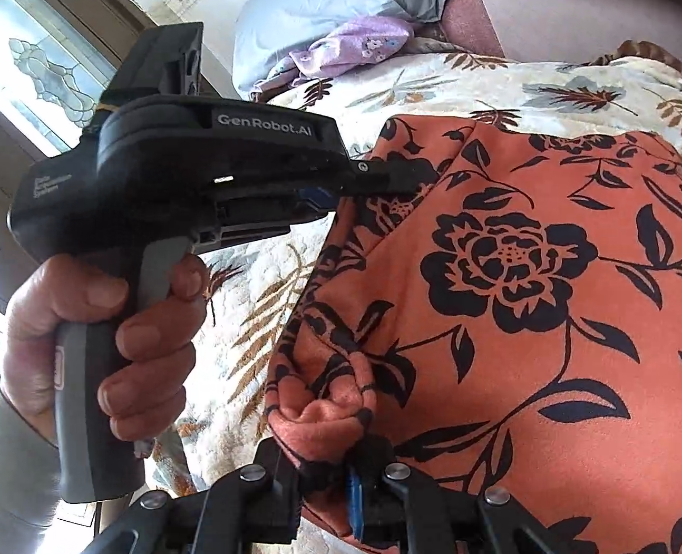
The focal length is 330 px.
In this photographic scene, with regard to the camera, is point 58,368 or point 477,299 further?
point 477,299

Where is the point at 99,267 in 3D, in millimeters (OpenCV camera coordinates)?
(-84, -7, 91)

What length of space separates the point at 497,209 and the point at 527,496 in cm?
13.2

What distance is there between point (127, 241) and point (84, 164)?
1.31 inches

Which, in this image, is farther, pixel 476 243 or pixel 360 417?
pixel 476 243

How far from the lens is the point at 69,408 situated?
78mm

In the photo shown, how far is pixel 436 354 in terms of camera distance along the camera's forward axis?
123 mm

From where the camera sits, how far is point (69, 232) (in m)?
0.074

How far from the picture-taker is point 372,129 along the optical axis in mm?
387

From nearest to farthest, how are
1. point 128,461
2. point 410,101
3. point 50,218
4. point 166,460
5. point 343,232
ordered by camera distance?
point 50,218 → point 128,461 → point 343,232 → point 166,460 → point 410,101

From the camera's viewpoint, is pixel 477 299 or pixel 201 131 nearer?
pixel 201 131

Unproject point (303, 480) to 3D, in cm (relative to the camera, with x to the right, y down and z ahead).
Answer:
(-1.0, 5.6, 7.7)

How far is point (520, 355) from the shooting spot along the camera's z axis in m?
0.114

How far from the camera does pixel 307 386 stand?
0.335 ft

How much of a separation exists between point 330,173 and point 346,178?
12mm

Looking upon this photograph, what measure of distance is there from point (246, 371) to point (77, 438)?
0.469 feet

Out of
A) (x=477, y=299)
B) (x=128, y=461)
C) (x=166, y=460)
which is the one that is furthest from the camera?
(x=166, y=460)

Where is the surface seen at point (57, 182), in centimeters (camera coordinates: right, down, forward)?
(-8.5, -3.4, 6.8)

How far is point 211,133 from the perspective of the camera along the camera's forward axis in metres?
0.082

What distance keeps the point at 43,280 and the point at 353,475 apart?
118mm

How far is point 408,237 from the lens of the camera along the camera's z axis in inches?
5.97

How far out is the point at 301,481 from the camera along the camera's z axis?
0.248ft

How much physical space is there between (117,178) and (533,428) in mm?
165
